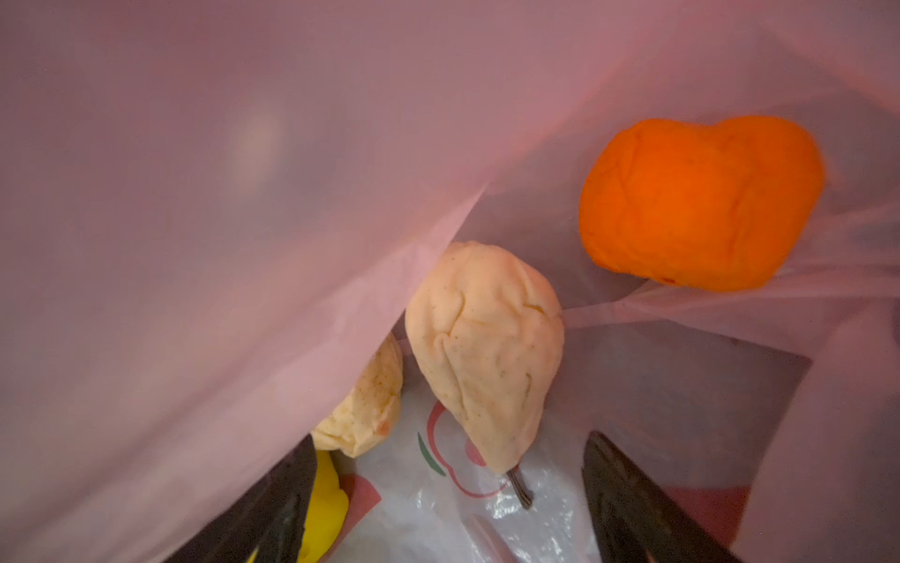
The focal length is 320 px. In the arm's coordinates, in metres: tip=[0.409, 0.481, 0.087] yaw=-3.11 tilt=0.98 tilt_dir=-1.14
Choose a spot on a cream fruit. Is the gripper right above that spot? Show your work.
Cream fruit: pixel (486, 350)
Where the gripper would land: (482, 446)
Error right in the image ≈ 0.010 m
Error up in the image ≈ 0.031 m
Image right, in the arm's axes = (cos(yaw), sin(yaw)) = (cos(-3.11), sin(-3.11)) = (-1.000, -0.032)
Image up, in the arm's axes = (-sin(yaw), cos(yaw)) = (0.032, -1.000)
Move = error right × image right + error up × image up = 0.010 × (-1.000, -0.032) + 0.031 × (0.032, -1.000) = (-0.009, -0.031) m
Goal = tip + move = (0.409, 0.481) + (-0.009, -0.031) = (0.400, 0.450) m
Distance to move = √((-0.009)² + (-0.031)²) = 0.032 m
Lined up (within 0.02 m)? 0.032 ≥ 0.02, so no
